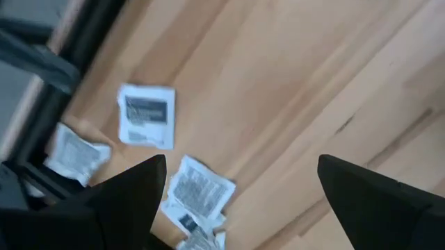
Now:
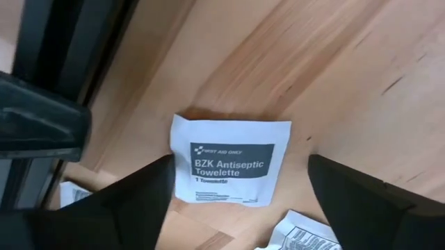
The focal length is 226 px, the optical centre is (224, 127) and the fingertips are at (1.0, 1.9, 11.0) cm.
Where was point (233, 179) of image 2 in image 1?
[148, 124]
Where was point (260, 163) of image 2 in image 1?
[161, 114]
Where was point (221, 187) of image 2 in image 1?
[142, 130]
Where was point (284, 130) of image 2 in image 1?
[171, 94]
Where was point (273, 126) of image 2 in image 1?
[166, 91]
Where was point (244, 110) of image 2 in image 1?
[155, 80]
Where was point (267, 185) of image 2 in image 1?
[168, 132]
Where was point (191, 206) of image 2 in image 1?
[129, 148]
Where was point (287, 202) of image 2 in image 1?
[182, 146]
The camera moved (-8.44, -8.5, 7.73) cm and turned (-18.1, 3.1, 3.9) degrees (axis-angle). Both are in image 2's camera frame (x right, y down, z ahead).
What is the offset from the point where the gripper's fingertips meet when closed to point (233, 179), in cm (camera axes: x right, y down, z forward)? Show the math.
Match in image 1: (148, 124)
Lens distortion: small
Without the rotation = (148, 124) rotated by (18.1, -3.1, -3.9) degrees = (127, 55)
Parallax in y = 55 − 179 = -124 px
Pixels from centre = 55 − 127 = -72 px
Depth = (focal length × move down − pixels from centre × move ahead) ÷ parallax = (226 × (-8.5) − (-72) × 7.73) ÷ (-124) = (-1921 − (-556.56)) ÷ (-124) = -1364.44 ÷ (-124) = 11.0 cm
Right of the camera = (x − centre x) × depth ÷ focal length = (233 − 224) × 11.0 ÷ 226 = 0.4 cm
Down from the camera = (y − centre y) × depth ÷ focal length = (179 − 127) × 11.0 ÷ 226 = 2.5 cm
Offset = (right, down, depth) − fingertips = (0.4, 2.5, 11.0) − (1.0, 1.9, 11.0) = (-0.6, 0.6, 0.0) cm
Between the fingers? yes
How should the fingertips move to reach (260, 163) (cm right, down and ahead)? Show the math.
Match in image 1: (161, 114)
Lens distortion: small
Without the rotation = (161, 114) rotated by (18.1, -3.1, -3.9) degrees = (139, 43)
Parallax in x = 139 − 260 = -121 px
Pixels from centre = 139 − 224 = -85 px
Depth = (focal length × move right − pixels from centre × move ahead) ÷ parallax = (226 × (-8.44) − (-85) × 7.73) ÷ (-121) = (-1907.44 − (-657.05)) ÷ (-121) = -1250.39 ÷ (-121) = 10.3 cm
Right of the camera = (x − centre x) × depth ÷ focal length = (260 − 224) × 10.3 ÷ 226 = 1.6 cm
Down from the camera = (y − centre y) × depth ÷ focal length = (163 − 127) × 10.3 ÷ 226 = 1.6 cm
Offset = (right, down, depth) − fingertips = (1.6, 1.6, 10.3) − (1.0, 1.9, 11.0) = (0.6, -0.3, -0.7) cm
Between the fingers? yes
